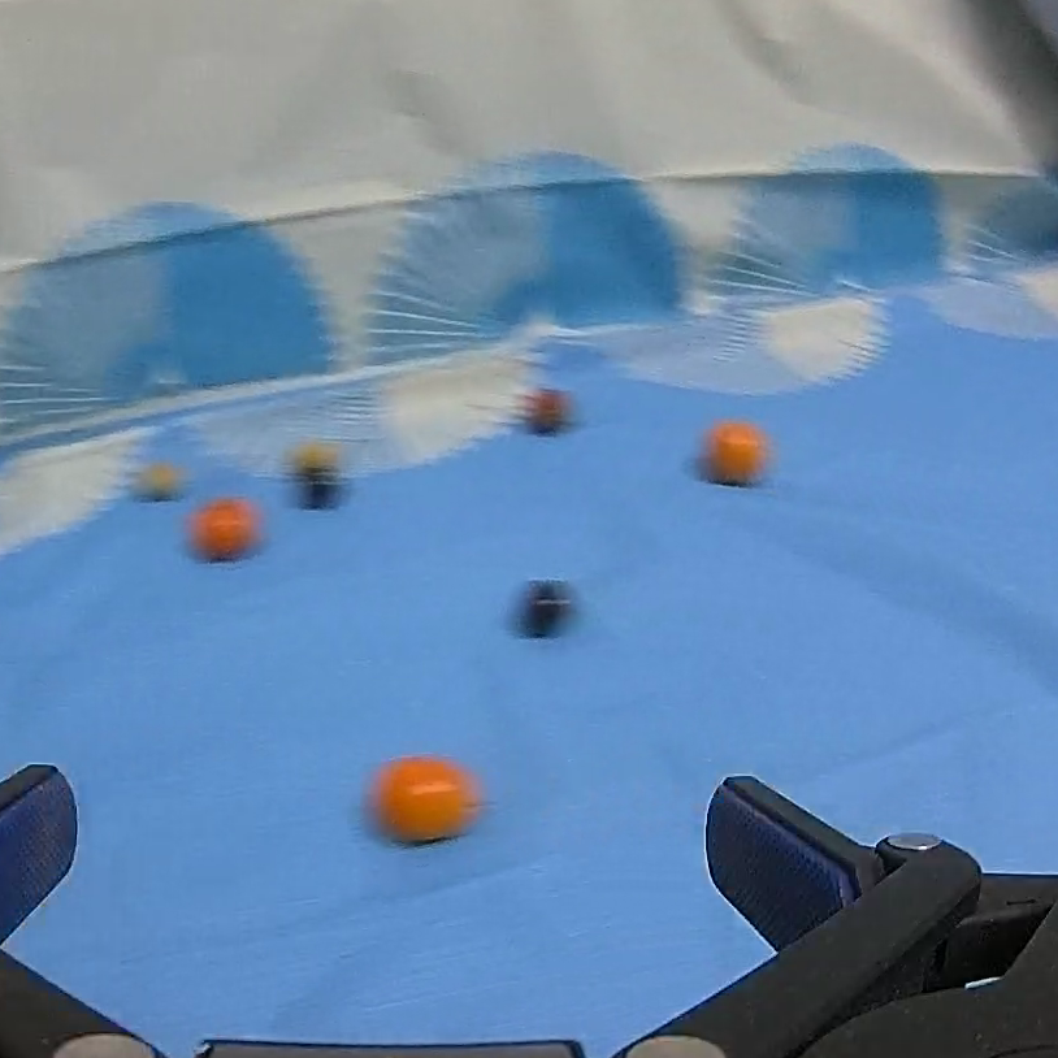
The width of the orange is 1.9 inches.
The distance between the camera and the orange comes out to 15.3 inches.
